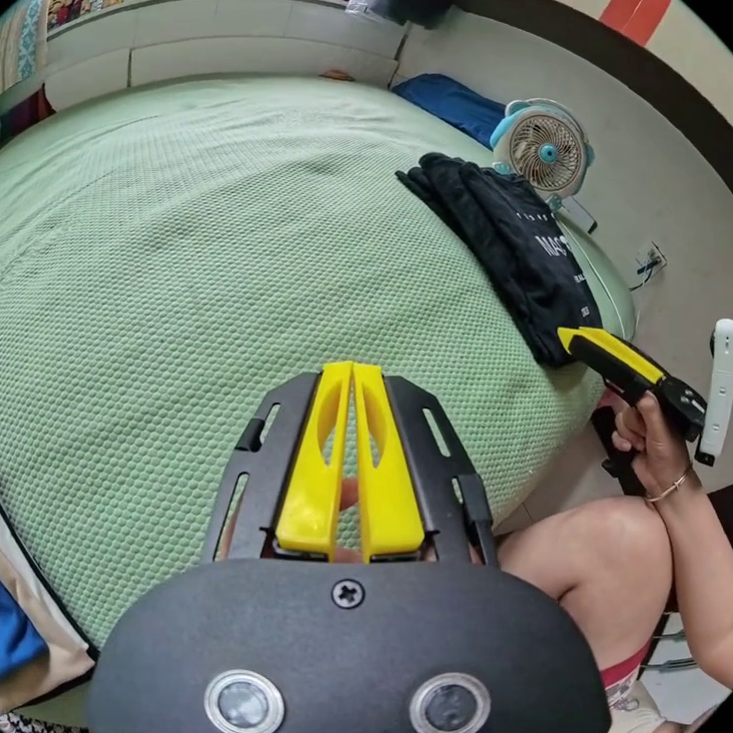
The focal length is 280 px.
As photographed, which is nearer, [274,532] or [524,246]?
[274,532]

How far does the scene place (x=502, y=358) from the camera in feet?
0.876

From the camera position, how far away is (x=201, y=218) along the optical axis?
23.1 centimetres

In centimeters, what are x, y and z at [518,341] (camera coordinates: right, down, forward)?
(17.0, -3.0, 28.7)

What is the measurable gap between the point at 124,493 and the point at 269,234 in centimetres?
25.1

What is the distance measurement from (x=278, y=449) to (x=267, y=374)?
0.401 ft

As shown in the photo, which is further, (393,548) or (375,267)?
(375,267)

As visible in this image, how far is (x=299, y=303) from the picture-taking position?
0.224 meters

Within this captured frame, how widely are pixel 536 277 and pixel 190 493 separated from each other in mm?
380

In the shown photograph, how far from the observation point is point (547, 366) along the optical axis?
287mm

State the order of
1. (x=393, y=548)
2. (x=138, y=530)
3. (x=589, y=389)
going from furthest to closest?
(x=589, y=389), (x=138, y=530), (x=393, y=548)

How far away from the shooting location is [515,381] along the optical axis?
26.0cm

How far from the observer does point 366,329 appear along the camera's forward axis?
235 mm

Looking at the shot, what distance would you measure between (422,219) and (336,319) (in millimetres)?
208

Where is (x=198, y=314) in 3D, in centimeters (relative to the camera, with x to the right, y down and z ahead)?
(-12.9, -4.2, 19.0)

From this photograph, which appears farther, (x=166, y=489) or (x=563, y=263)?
(x=563, y=263)

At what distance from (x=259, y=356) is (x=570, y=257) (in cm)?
47.1

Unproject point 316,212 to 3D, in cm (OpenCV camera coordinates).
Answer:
(-5.5, -17.2, 28.2)

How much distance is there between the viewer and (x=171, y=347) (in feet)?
0.566

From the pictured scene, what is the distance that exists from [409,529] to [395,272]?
0.253 meters

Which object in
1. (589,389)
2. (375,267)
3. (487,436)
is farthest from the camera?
(589,389)

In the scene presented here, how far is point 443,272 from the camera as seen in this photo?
0.972 feet

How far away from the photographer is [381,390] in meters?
0.109
